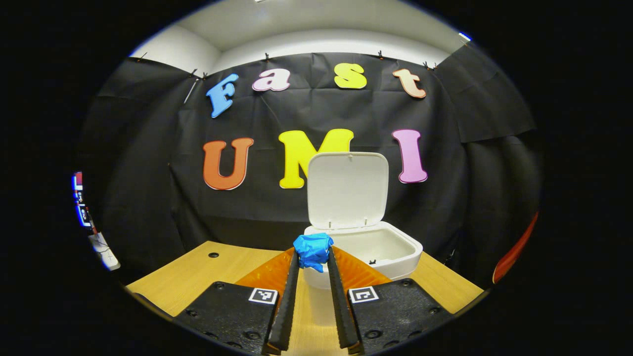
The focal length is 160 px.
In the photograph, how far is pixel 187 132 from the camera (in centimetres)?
63.9

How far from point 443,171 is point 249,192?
97.3 centimetres

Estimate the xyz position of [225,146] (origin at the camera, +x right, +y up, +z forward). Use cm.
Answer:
(-44.6, 19.4, 68.6)

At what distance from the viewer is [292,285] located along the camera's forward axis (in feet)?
0.244

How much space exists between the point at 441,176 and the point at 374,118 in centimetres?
48.8

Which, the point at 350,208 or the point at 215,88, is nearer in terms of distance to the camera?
the point at 350,208

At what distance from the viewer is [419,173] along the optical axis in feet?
2.089

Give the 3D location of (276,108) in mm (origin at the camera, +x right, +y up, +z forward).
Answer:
(-190, 410, 694)

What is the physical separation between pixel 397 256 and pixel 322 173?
0.252 m

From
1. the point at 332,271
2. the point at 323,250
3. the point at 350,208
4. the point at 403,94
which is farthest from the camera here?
the point at 403,94

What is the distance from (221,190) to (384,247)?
0.718 meters

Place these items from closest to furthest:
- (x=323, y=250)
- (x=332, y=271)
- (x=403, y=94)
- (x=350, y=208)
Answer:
(x=332, y=271)
(x=323, y=250)
(x=350, y=208)
(x=403, y=94)

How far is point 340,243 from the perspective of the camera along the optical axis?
0.330 m

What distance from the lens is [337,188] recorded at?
1.102ft

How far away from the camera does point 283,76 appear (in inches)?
27.41

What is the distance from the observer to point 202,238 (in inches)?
26.11

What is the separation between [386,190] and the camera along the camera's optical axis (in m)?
0.337

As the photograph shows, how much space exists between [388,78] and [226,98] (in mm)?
963

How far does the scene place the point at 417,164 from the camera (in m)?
0.637

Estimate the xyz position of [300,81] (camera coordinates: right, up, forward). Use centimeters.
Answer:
(-7.6, 61.3, 69.9)

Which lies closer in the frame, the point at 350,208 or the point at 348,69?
the point at 350,208

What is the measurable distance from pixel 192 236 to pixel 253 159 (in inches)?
25.16
